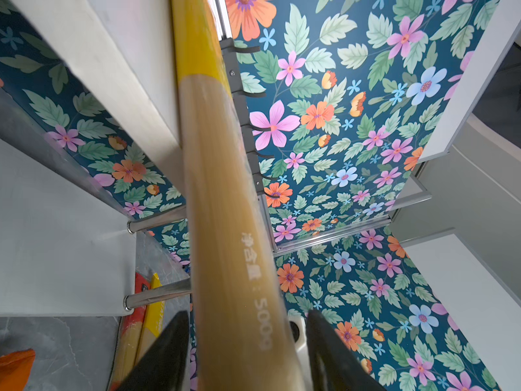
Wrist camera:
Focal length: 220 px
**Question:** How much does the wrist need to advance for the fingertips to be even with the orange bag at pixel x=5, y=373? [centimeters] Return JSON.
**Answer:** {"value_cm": 8.2}

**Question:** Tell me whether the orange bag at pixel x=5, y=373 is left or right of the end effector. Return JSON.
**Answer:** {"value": "left"}

